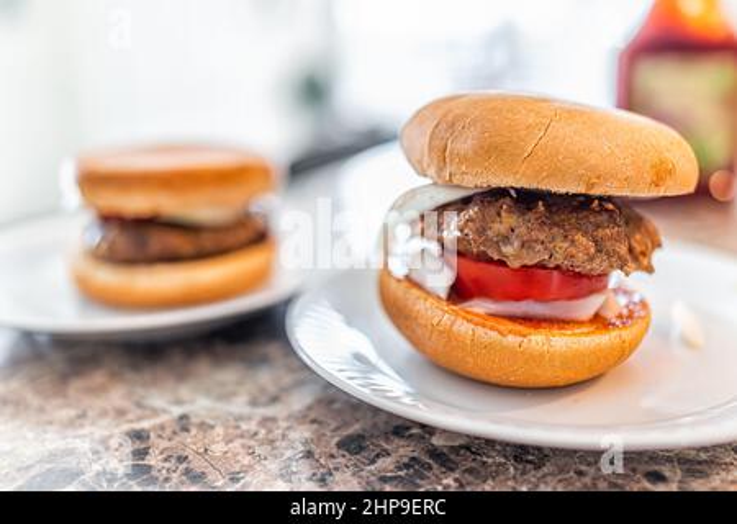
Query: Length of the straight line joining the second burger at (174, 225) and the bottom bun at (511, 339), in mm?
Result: 199mm
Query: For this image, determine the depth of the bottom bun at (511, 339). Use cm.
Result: 44.2cm
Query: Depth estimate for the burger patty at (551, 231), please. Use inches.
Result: 17.5in
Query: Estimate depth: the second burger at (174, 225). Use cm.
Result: 57.5cm
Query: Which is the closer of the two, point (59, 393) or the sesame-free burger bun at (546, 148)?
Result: the sesame-free burger bun at (546, 148)
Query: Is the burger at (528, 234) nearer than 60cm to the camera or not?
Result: yep
